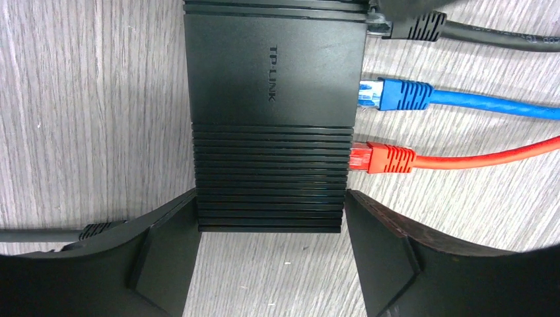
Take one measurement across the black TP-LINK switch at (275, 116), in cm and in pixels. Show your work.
True span ≈ 6.3 cm
Opposite edges: (191, 116), (354, 116)
Span in the image = 354 - 191 = 163 px
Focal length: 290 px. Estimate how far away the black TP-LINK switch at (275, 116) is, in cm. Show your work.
Depth = focal length * true span / span in the image = 290 * 6.3 / 163 = 11.2 cm
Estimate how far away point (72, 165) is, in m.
0.142
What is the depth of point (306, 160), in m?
0.117
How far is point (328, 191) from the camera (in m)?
0.122
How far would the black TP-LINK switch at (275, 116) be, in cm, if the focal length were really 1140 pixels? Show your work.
Depth = focal length * true span / span in the image = 1140 * 6.3 / 163 = 44.1 cm
